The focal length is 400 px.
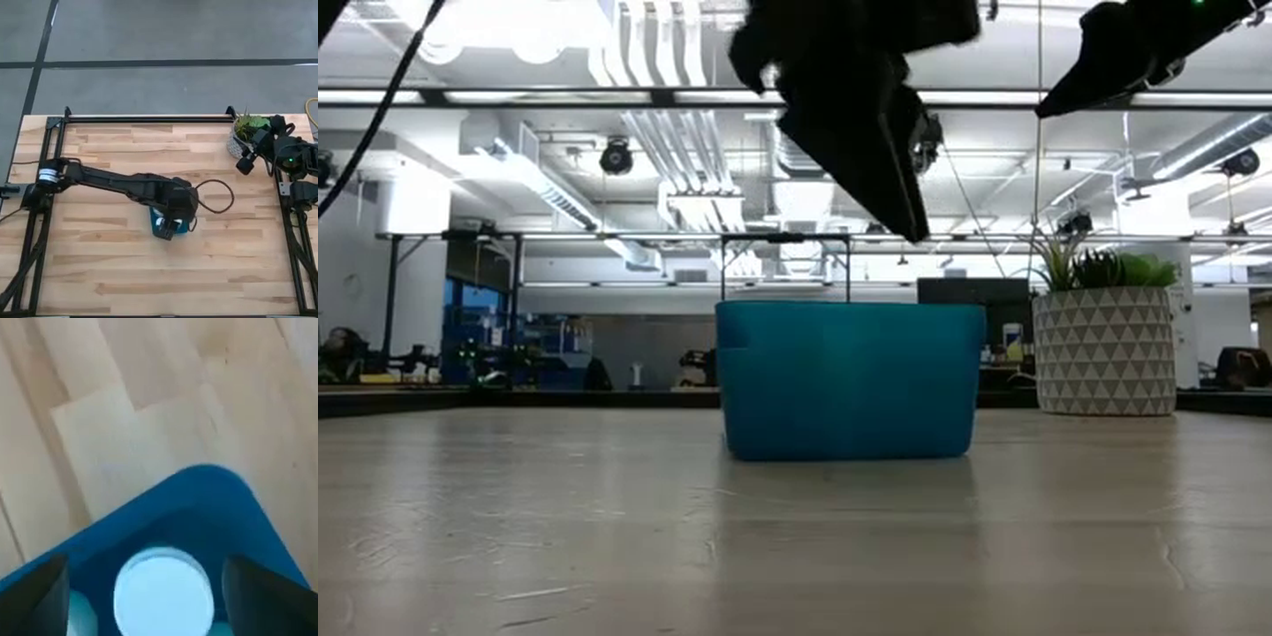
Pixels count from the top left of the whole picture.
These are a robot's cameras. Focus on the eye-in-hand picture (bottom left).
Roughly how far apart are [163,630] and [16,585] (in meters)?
0.079

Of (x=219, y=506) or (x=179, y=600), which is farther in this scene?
(x=219, y=506)

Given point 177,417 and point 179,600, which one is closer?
point 179,600

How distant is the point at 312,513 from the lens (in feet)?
0.706

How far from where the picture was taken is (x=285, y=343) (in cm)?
22.6

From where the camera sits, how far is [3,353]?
225 millimetres

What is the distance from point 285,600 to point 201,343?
0.580 ft

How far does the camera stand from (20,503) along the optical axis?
0.215m

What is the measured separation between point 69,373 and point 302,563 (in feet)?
0.534

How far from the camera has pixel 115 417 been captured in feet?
0.724

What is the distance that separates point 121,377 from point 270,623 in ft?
0.563

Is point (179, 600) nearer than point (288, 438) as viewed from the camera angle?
Yes

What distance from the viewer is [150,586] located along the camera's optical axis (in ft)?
0.473

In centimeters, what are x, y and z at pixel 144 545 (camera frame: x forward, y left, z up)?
(21.3, 0.8, -3.7)

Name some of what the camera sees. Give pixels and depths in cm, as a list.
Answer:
- mid-bench basket (200, 485): 21.6 cm

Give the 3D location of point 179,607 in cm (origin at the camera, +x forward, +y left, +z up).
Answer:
(14.4, -0.7, -4.8)

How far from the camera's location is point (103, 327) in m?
0.227

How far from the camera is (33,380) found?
0.732 ft
